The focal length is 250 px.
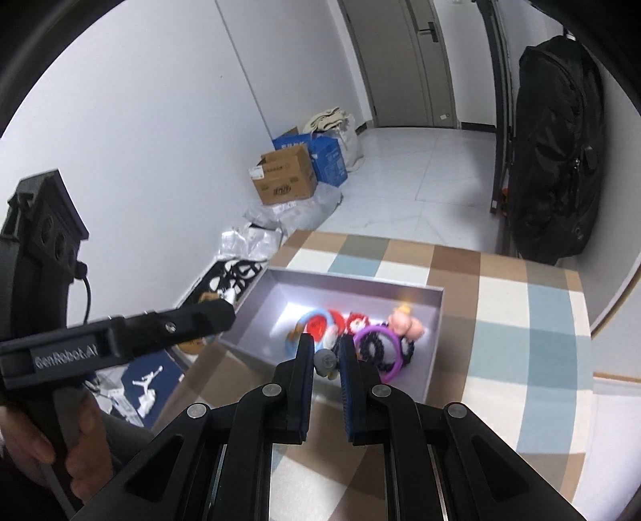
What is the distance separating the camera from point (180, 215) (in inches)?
34.41

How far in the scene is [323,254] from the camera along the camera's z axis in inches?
13.72

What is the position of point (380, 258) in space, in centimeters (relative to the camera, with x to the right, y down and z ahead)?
(6.9, -2.6, 31.5)

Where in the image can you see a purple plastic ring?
(381, 349)

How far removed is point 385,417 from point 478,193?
1.304m

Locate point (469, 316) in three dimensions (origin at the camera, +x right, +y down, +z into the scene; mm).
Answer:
(146, 39, 222)

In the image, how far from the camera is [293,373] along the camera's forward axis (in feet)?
0.285

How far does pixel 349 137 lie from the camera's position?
1.350 metres

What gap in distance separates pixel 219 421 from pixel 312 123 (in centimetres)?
152.4

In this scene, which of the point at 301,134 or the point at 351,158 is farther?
the point at 351,158

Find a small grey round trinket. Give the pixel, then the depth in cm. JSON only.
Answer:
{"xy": [325, 362], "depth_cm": 11.3}

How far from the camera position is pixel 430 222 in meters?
0.974

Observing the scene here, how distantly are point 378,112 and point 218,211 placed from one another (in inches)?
76.21

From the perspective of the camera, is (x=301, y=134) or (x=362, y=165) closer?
(x=301, y=134)

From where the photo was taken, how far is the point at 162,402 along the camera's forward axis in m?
0.560

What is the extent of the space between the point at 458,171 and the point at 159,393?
176.2cm

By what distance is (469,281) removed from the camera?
0.250 meters

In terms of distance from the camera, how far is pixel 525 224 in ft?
1.154

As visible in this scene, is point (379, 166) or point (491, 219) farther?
point (379, 166)
